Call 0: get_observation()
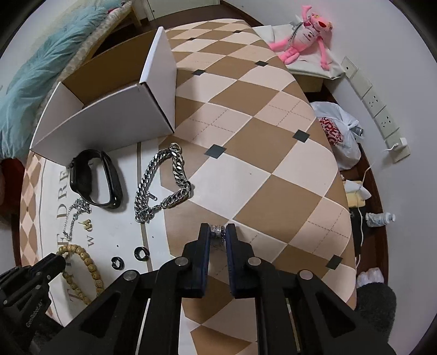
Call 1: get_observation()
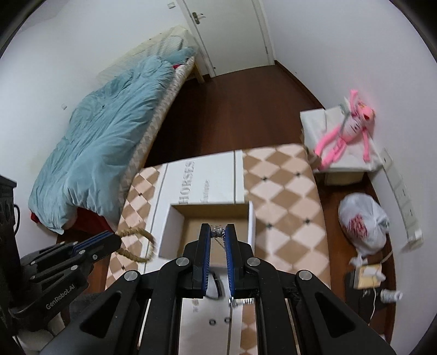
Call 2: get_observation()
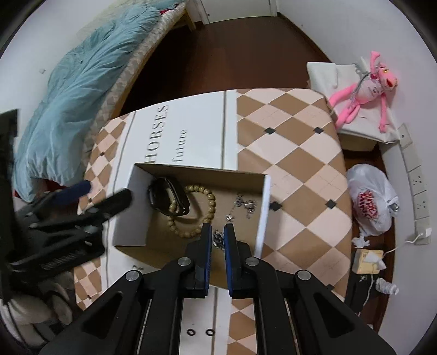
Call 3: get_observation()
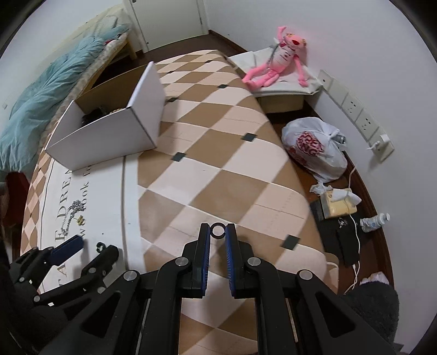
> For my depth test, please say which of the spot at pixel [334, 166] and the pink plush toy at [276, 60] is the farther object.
The pink plush toy at [276, 60].
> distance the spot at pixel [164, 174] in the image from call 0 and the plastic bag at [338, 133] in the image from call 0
53.3 cm.
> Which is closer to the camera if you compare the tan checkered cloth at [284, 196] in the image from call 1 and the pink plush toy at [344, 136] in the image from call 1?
The tan checkered cloth.
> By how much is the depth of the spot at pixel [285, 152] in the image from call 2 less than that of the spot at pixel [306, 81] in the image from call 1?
90.9 cm.
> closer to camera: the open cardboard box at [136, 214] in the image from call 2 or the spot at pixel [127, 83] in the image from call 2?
The open cardboard box at [136, 214] in the image from call 2.
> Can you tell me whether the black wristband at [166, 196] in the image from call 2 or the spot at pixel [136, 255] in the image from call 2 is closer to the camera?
The spot at pixel [136, 255] in the image from call 2.
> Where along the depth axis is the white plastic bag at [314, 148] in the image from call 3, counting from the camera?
48.7 cm.
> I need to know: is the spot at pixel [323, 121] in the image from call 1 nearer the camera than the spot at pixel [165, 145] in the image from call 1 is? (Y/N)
Y.
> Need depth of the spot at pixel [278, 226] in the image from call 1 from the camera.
33.1 cm.
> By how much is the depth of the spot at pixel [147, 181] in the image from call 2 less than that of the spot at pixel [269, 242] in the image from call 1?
7.9 cm.
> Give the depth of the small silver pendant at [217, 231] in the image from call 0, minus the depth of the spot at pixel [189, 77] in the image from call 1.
-190.6 cm.
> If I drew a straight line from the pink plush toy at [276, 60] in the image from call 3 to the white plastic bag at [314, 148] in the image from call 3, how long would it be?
47.5 cm.
